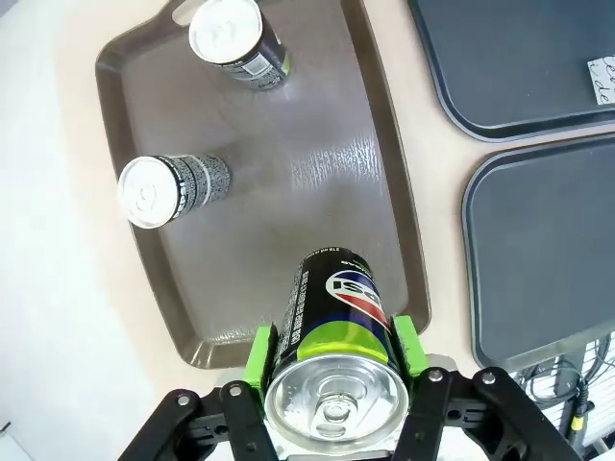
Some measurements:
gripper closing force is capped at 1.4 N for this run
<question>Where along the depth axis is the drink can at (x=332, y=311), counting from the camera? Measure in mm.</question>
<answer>Its depth is about 122 mm.</answer>
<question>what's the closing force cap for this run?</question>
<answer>The closing force is capped at 1.4 N.</answer>
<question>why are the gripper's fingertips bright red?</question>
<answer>they're not, they're bright green</answer>
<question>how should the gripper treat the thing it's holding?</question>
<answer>grip gently so it doesn't dent</answer>
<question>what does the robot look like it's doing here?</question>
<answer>picking or placing cans</answer>
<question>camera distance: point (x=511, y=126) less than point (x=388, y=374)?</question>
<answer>No</answer>
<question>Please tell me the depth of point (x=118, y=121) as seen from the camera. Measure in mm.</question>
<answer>It's roughly 316 mm from the lens.</answer>
